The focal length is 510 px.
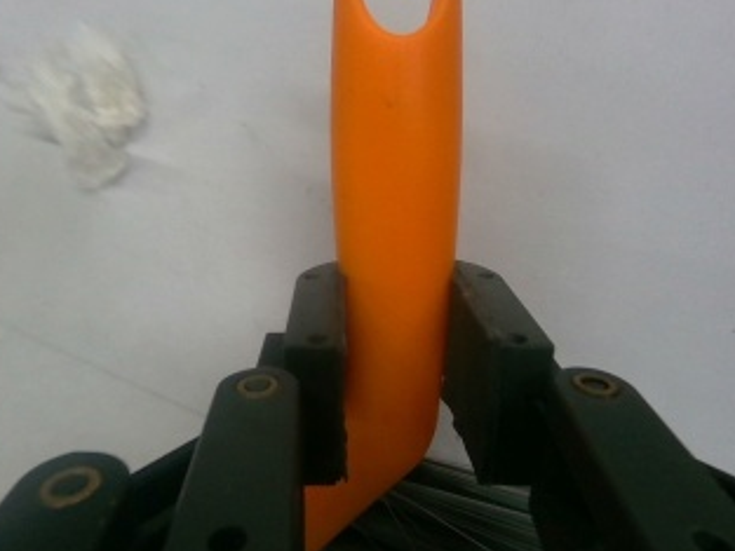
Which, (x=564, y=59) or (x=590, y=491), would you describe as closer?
(x=590, y=491)

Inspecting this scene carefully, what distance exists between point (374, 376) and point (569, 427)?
39mm

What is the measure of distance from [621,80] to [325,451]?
13.7 centimetres

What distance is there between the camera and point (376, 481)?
4.14 inches

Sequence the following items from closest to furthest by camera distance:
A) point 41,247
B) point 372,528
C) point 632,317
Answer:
point 372,528 < point 632,317 < point 41,247

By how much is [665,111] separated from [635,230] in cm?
3.7

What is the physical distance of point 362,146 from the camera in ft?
0.281

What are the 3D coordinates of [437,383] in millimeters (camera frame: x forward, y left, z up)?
(101, -14, -21)

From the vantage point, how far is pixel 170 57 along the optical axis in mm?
170

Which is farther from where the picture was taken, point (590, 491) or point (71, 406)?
point (71, 406)

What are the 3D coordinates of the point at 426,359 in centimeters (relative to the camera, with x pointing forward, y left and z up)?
(9.6, -1.1, -1.6)

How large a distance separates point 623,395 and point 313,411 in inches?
1.69

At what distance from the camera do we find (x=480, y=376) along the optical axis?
0.261 ft

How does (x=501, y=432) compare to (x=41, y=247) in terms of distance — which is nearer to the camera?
(x=501, y=432)

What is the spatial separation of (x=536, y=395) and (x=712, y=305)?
89 mm

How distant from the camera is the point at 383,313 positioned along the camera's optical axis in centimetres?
9.2

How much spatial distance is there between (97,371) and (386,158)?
0.116 metres

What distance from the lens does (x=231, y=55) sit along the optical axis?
0.167m

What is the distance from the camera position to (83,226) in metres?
0.160

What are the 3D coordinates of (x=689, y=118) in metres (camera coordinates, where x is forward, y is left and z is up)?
(0.146, -0.090, 0.044)

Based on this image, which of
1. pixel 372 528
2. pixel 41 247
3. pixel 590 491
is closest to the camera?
pixel 590 491

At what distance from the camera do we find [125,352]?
5.88 inches

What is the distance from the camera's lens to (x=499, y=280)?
3.73 inches
